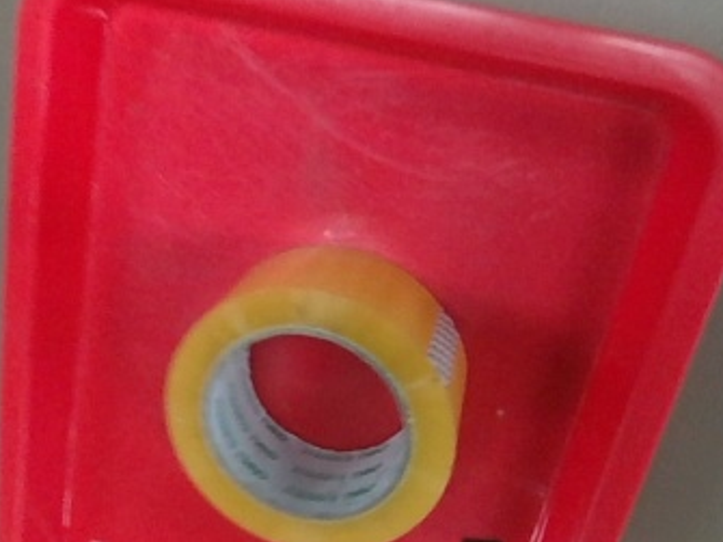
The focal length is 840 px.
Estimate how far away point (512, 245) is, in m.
0.317
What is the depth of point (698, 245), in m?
0.274
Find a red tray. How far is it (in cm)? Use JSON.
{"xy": [221, 115], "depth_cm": 33.4}
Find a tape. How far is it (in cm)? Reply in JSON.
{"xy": [303, 497], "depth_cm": 33.4}
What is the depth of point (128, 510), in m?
0.413
